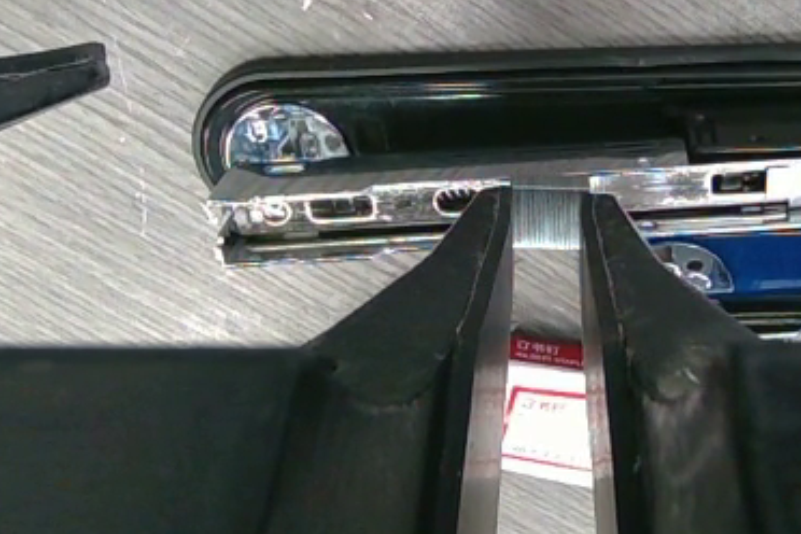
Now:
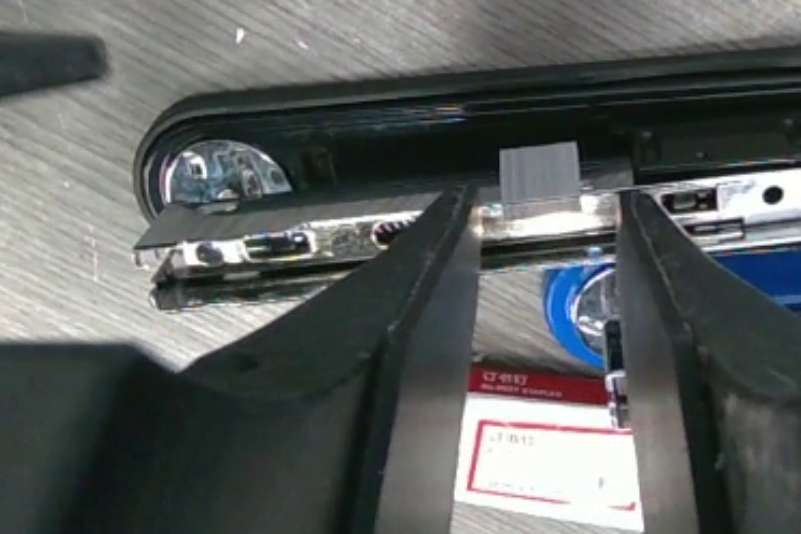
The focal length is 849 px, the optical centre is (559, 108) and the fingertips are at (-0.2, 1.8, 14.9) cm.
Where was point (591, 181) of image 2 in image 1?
[646, 160]
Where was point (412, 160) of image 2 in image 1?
[471, 131]
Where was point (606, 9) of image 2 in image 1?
out of view
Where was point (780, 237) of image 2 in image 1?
out of view
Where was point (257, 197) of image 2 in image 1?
[315, 160]
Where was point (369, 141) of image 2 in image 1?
[428, 111]
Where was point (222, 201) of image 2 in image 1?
[282, 163]
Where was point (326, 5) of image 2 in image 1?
out of view
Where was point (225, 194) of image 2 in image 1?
[283, 157]
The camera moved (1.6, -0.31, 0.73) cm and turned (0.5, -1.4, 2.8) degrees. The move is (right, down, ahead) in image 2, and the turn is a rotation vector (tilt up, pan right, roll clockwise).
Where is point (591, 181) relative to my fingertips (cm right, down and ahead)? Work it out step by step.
Same point in image 1: (646, 160)
Lens distortion: small
With the camera's turn undone = (646, 160) rotated by (-0.5, 1.4, -2.8) degrees = (670, 163)
Disparity in x = 670 - 591 = 79 px
Pixels from centre = 670 - 559 = 111 px
Depth = (focal length * move right - pixels from centre * move ahead) / disparity = (849 * 1.6 - 111 * 0.73) / 79 = (1358.4 - 81.03) / 79 = 1277.37 / 79 = 16.2 cm
Right of the camera = (x - centre x) * depth / focal length = (591 - 559) * 16.2 / 849 = 0.6 cm
Down from the camera = (y - centre y) * depth / focal length = (181 - 108) * 16.2 / 849 = 1.4 cm
Offset = (right, down, depth) - fingertips = (0.6, 1.4, 16.2) - (-0.2, 1.8, 14.9) = (0.8, -0.4, 1.3) cm
Between the fingers? maybe
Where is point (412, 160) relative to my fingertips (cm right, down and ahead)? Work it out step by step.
Same point in image 1: (471, 131)
Lens distortion: small
With the camera's turn undone = (471, 131) rotated by (-0.5, 1.4, -2.8) degrees = (493, 142)
Disparity in x = 493 - 412 = 81 px
Pixels from centre = 493 - 559 = -66 px
Depth = (focal length * move right - pixels from centre * move ahead) / disparity = (849 * 1.6 - (-66) * 0.73) / 81 = (1358.4 - (-48.18)) / 81 = 1406.58 / 81 = 17.4 cm
Right of the camera = (x - centre x) * depth / focal length = (412 - 559) * 17.4 / 849 = -3.0 cm
Down from the camera = (y - centre y) * depth / focal length = (160 - 108) * 17.4 / 849 = 1.1 cm
Offset = (right, down, depth) - fingertips = (-3.0, 1.1, 17.4) - (-0.2, 1.8, 14.9) = (-2.8, -0.7, 2.5) cm
Between the fingers? no
